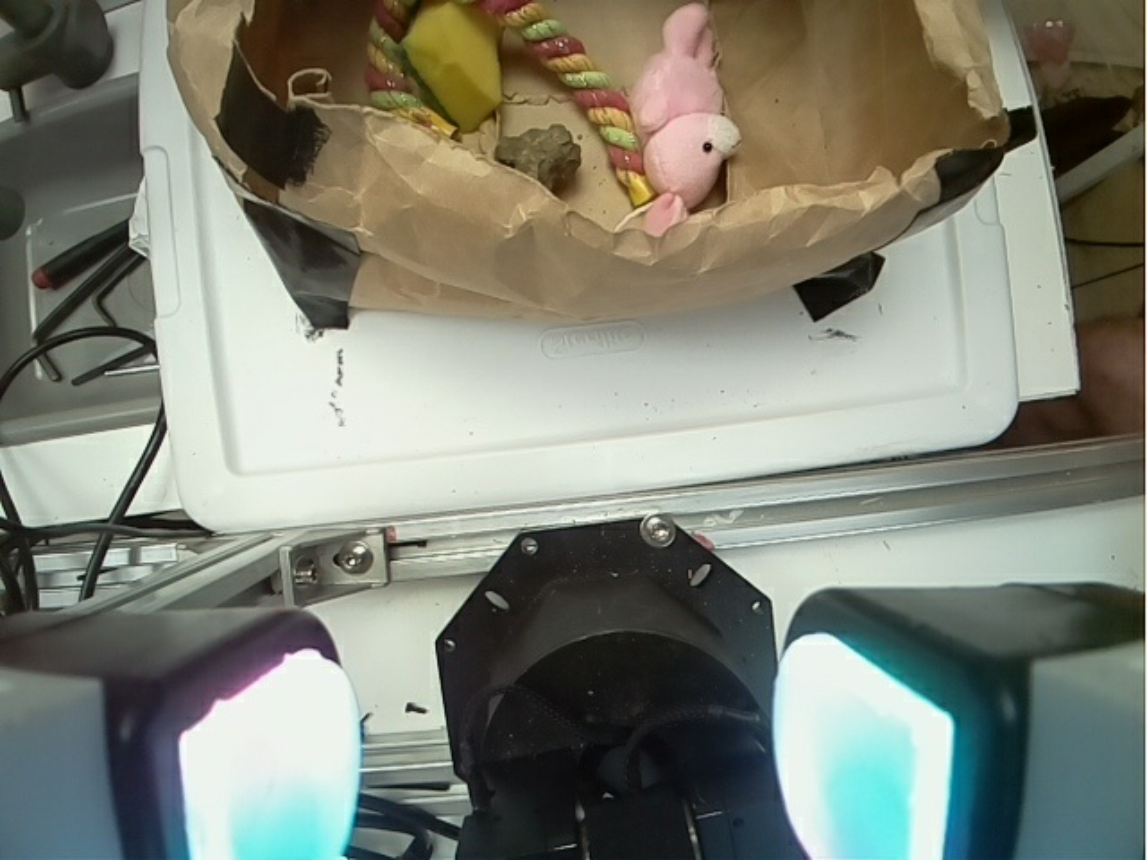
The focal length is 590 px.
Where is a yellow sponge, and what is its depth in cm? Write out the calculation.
Location: (452, 60)
Edge pixels: (428, 85), (497, 34)
Span in pixels = √((497 - 428)² + (85 - 34)²) = 86 px
Real span ≈ 3.9 cm
Distance from the camera = focal length × real span / span in pixels = 590 × 3.9 / 86 = 26.8 cm
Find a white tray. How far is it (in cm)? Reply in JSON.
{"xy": [592, 396], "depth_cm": 28.9}
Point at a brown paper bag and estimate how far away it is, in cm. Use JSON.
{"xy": [540, 235], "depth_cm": 15.3}
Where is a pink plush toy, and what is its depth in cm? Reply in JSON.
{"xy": [685, 111], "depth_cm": 25.0}
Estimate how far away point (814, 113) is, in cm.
27.6
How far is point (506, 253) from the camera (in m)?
0.163
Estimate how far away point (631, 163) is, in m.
0.269
